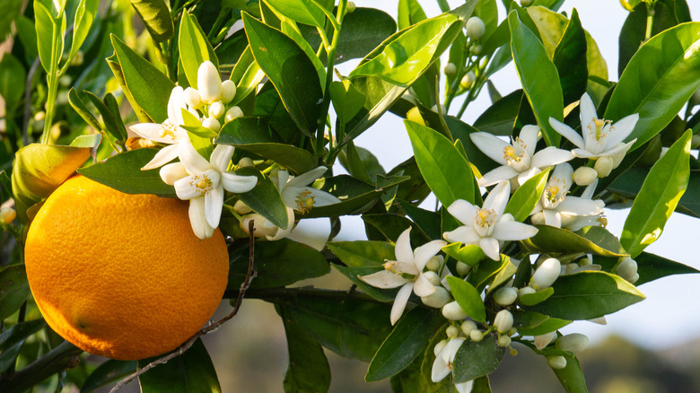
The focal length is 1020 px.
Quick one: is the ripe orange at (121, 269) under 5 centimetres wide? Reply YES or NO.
NO
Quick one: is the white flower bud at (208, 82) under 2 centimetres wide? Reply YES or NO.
YES
